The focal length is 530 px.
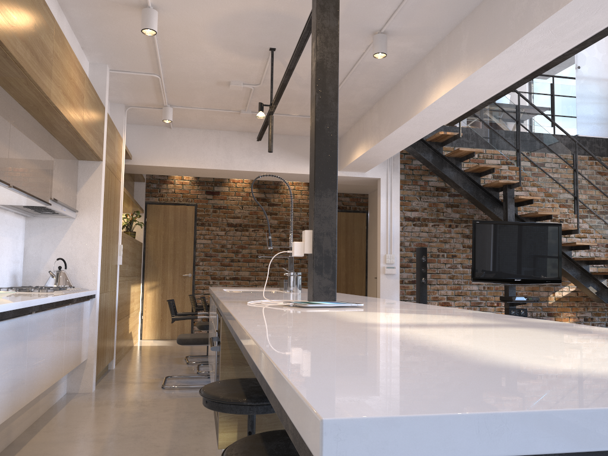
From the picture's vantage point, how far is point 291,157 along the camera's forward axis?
22.7 feet

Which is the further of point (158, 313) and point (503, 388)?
point (158, 313)

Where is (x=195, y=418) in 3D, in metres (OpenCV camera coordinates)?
(-0.76, 1.29, 3.71)

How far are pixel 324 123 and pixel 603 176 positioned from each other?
7.17 meters

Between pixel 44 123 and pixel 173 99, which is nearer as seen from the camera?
pixel 44 123

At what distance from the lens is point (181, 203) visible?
833 cm

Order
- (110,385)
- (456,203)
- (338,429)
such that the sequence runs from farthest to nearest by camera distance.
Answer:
1. (456,203)
2. (110,385)
3. (338,429)

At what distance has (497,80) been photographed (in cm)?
374

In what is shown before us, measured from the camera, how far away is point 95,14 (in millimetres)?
3788

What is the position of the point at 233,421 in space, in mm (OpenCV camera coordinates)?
(-299, 783, 2220)

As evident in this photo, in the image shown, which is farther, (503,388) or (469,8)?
(469,8)

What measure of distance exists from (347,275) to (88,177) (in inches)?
199

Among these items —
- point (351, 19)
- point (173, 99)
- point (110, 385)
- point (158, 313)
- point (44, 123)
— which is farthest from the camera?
point (158, 313)

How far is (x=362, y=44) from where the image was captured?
13.8 ft

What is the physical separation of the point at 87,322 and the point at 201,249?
3956mm

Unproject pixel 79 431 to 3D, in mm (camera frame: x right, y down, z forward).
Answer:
(-1441, 1252, 3375)

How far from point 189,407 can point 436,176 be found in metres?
4.78

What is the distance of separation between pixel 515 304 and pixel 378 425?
6.59 metres

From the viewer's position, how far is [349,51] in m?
4.35

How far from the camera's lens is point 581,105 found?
25.5 feet

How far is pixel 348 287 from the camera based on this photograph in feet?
28.8

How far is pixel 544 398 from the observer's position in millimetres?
474

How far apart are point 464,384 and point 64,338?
12.1ft
